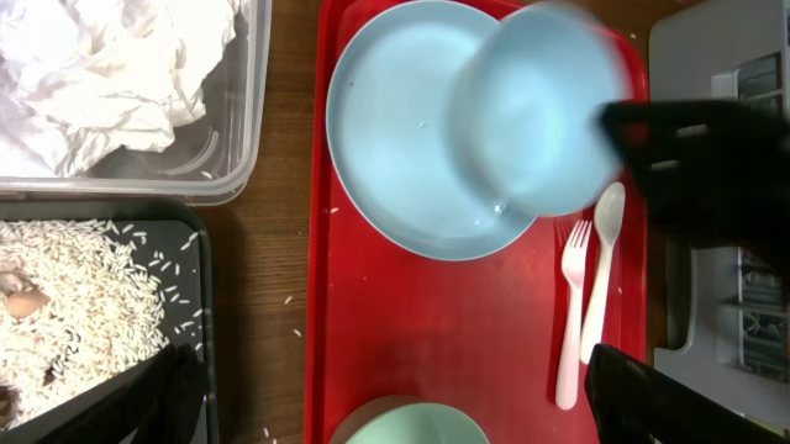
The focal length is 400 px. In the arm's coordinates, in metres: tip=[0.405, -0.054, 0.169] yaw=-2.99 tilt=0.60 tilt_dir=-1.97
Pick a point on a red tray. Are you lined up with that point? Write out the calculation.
Red tray: at (435, 331)
Where the gripper would land if it went straight down: (301, 286)
Error right in the image ≈ 0.098 m
Error up in the image ≈ -0.036 m
Image right, in the arm's axes = (cos(yaw), sin(yaw)) = (cos(-2.99), sin(-2.99)) = (-0.989, -0.151)
Image up, in the arm's axes = (-sin(yaw), cos(yaw)) = (0.151, -0.989)
Move = error right * image right + error up * image up = 0.098 * (-0.989, -0.151) + (-0.036) * (0.151, -0.989) = (-0.102, 0.021) m
New position = tip + move = (0.405, -0.054) + (-0.102, 0.021) = (0.303, -0.033) m
Length of the move = sqrt((-0.102)^2 + 0.021^2) = 0.104 m
Lined up (within 0.02 m)? 0.104 >= 0.02, so no
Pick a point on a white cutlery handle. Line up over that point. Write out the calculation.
White cutlery handle: at (596, 307)
Where the gripper would land if it went straight down: (301, 286)
Error right in the image ≈ 0.246 m
Error up in the image ≈ -0.024 m
Image right, in the arm's axes = (cos(yaw), sin(yaw)) = (cos(-2.99), sin(-2.99)) = (-0.989, -0.151)
Image up, in the arm's axes = (-sin(yaw), cos(yaw)) = (0.151, -0.989)
Move = error right * image right + error up * image up = 0.246 * (-0.989, -0.151) + (-0.024) * (0.151, -0.989) = (-0.247, -0.013) m
New position = tip + move = (0.405, -0.054) + (-0.247, -0.013) = (0.158, -0.067) m
Length of the move = sqrt((-0.247)^2 + (-0.013)^2) = 0.247 m
Lined up to begin with (within 0.02 m)? 0.247 >= 0.02, so no
